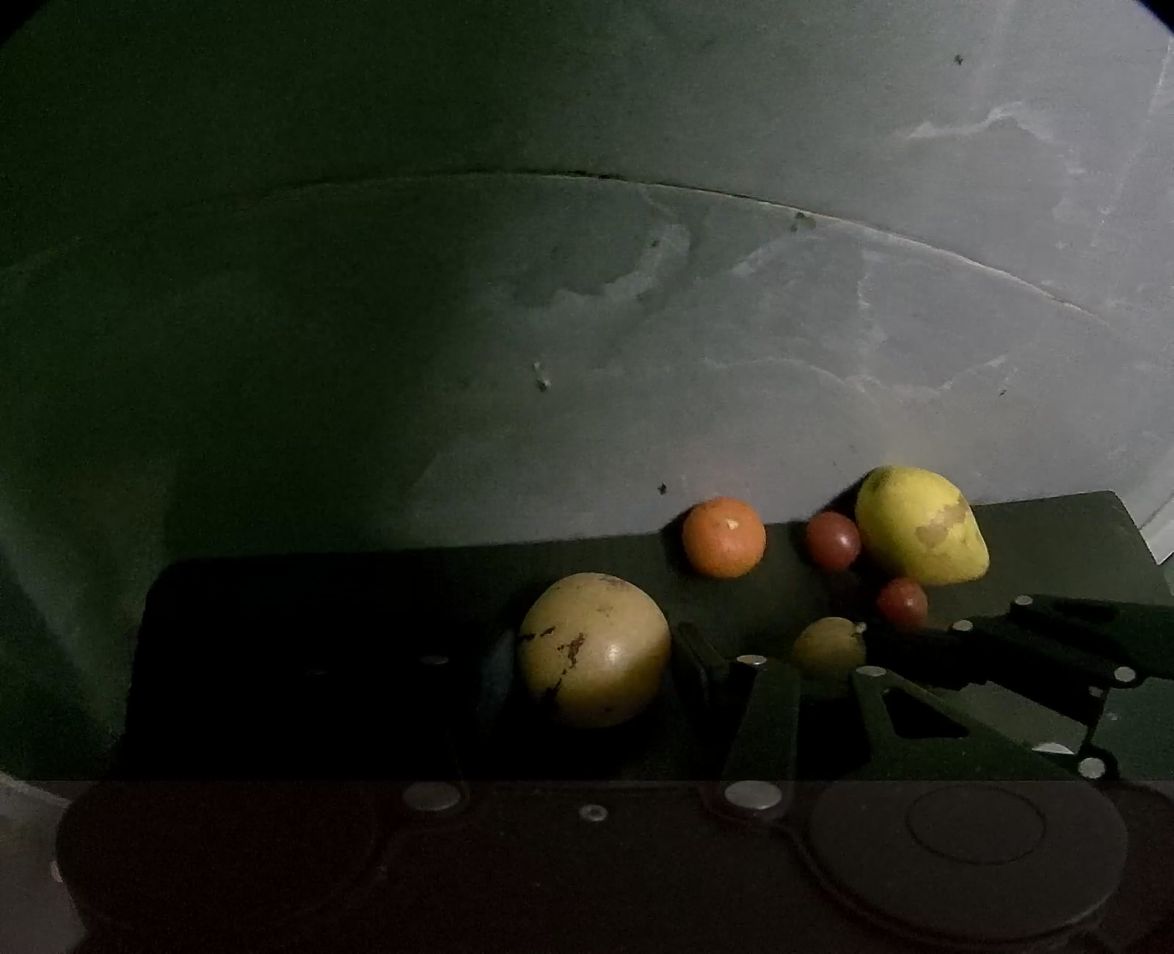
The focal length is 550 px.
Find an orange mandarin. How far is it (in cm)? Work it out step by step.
Pixel: (723, 536)
Opposite edges: (681, 538), (766, 538)
Span in the image = 766 − 681 = 85 px
True span ≈ 3.3 cm
Depth = focal length × true span ÷ span in the image = 550 × 3.3 ÷ 85 = 21.4 cm
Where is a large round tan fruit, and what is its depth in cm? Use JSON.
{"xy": [595, 650], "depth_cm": 13.5}
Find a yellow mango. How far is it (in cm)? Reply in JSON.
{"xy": [921, 525], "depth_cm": 18.8}
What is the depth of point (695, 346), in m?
0.15
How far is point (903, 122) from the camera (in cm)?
9.3
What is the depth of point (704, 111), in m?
0.09
